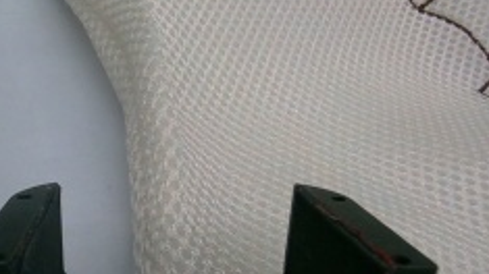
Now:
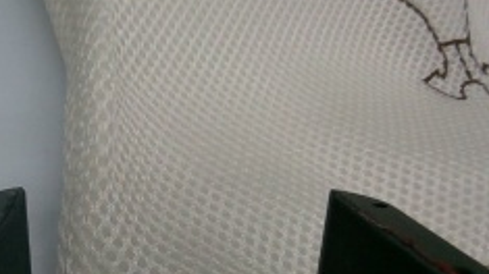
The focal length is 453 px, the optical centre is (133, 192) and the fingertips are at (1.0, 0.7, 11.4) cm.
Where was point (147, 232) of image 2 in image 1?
[226, 253]
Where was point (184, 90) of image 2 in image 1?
[238, 118]
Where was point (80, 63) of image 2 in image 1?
[139, 96]
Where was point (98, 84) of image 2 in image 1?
[161, 112]
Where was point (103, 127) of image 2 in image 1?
[170, 153]
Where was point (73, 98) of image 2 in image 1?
[135, 130]
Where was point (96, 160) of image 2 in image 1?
[167, 185]
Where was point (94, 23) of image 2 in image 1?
[150, 58]
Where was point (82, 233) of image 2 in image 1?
[161, 257]
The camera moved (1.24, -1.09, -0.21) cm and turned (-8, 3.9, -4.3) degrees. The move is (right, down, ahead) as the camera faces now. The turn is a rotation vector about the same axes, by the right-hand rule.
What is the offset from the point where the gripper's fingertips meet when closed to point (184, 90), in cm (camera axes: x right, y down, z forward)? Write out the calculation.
In image 1: (238, 118)
Lens distortion: small
Corrected for the turn = (238, 118) rotated by (8, -3.9, 4.3) degrees = (216, 60)
Shift in x = 216 - 184 = 32 px
Pixels from centre = 216 - 133 = 83 px
Depth = (focal length * move right - pixels from centre * move ahead) / shift = (453 * 1.24 - 83 * (-0.21)) / 32 = (561.72 - (-17.43)) / 32 = 579.15 / 32 = 18.1 cm
Right of the camera = (x - centre x) * depth / focal length = (184 - 133) * 18.1 / 453 = 2.0 cm
Down from the camera = (y - centre y) * depth / focal length = (90 - 192) * 18.1 / 453 = -4.1 cm
Offset = (right, down, depth) - fingertips = (2.0, -4.1, 18.1) - (1.0, 0.7, 11.4) = (1.0, -4.8, 6.7) cm
Is that point where the fingertips would close? no
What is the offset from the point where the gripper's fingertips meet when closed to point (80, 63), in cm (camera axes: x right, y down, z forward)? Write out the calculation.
In image 1: (139, 96)
Lens distortion: small
Corrected for the turn = (139, 96) rotated by (8, -3.9, 4.3) degrees = (118, 27)
Shift in x = 118 - 80 = 38 px
Pixels from centre = 118 - 133 = -15 px
Depth = (focal length * move right - pixels from centre * move ahead) / shift = (453 * 1.24 - (-15) * (-0.21)) / 38 = (561.72 - 3.15) / 38 = 558.57 / 38 = 14.7 cm
Right of the camera = (x - centre x) * depth / focal length = (80 - 133) * 14.7 / 453 = -1.7 cm
Down from the camera = (y - centre y) * depth / focal length = (63 - 192) * 14.7 / 453 = -4.2 cm
Offset = (right, down, depth) - fingertips = (-1.7, -4.2, 14.7) - (1.0, 0.7, 11.4) = (-2.7, -4.9, 3.3) cm
Is that point where the fingertips would close? no
